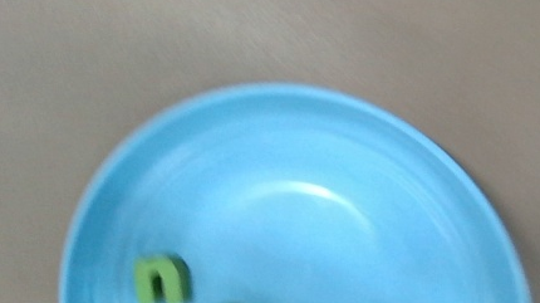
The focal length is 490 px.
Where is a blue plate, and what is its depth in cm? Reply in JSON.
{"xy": [297, 198], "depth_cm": 21.3}
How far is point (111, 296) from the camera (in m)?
0.225
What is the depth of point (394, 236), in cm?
20.7
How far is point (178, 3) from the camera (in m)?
0.217
